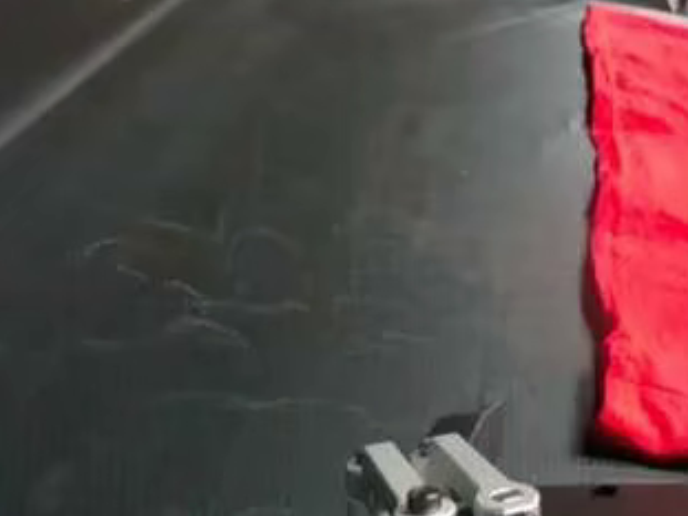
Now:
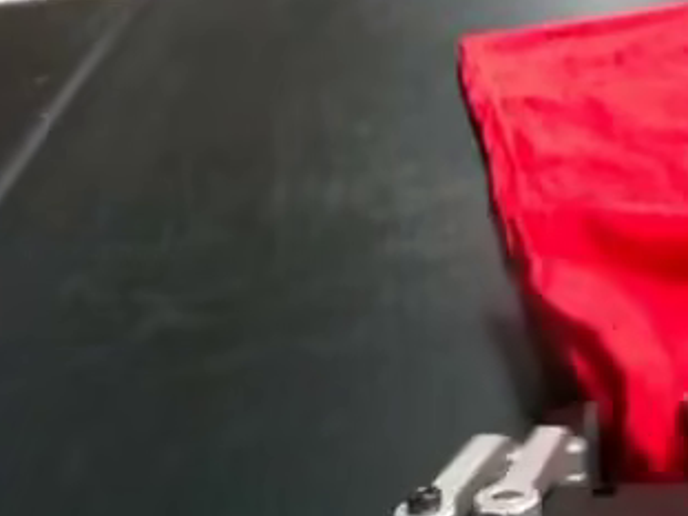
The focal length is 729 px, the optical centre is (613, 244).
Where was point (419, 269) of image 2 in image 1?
[503, 352]
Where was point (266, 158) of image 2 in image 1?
[349, 163]
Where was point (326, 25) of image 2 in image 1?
[436, 40]
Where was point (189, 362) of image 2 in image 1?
[213, 386]
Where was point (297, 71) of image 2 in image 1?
[398, 79]
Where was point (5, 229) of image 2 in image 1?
[37, 149]
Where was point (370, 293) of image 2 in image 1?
[443, 365]
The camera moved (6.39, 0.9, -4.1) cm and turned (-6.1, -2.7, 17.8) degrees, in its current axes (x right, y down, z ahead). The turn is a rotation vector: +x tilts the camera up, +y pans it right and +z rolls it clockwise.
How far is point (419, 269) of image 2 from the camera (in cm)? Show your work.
Match in image 1: (503, 352)
Lens distortion: small
With the camera's turn undone = (503, 352) rotated by (6.1, 2.7, -17.8) degrees = (564, 297)
Shift in x = 564 - 419 = 145 px
Pixels from centre = 564 - 613 = -49 px
Depth = (focal length * move right - pixels from centre * move ahead) / shift = (729 * 6.39 - (-49) * (-4.1)) / 145 = (4658.31 - 200.9) / 145 = 4457.41 / 145 = 30.7 cm
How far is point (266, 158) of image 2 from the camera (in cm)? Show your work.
Match in image 1: (349, 163)
Lens distortion: small
With the camera's turn undone = (349, 163) rotated by (6.1, 2.7, -17.8) degrees = (360, 166)
Shift in x = 360 - 266 = 94 px
Pixels from centre = 360 - 613 = -253 px
Depth = (focal length * move right - pixels from centre * move ahead) / shift = (729 * 6.39 - (-253) * (-4.1)) / 94 = (4658.31 - 1037.3) / 94 = 3621.01 / 94 = 38.5 cm
